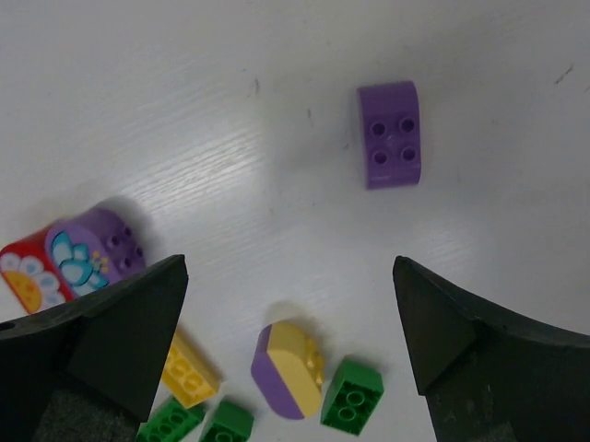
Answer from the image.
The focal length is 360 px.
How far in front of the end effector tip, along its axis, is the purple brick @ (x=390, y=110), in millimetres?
Around 92 millimetres forward.
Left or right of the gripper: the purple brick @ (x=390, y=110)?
For the purple brick @ (x=390, y=110), it's right.
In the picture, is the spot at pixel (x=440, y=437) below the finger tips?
Yes.
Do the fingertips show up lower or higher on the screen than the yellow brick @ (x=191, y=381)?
In the 2D image, the fingertips appear higher than the yellow brick @ (x=191, y=381).
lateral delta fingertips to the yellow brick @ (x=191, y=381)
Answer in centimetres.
Roughly 8.1 centimetres left for the yellow brick @ (x=191, y=381).
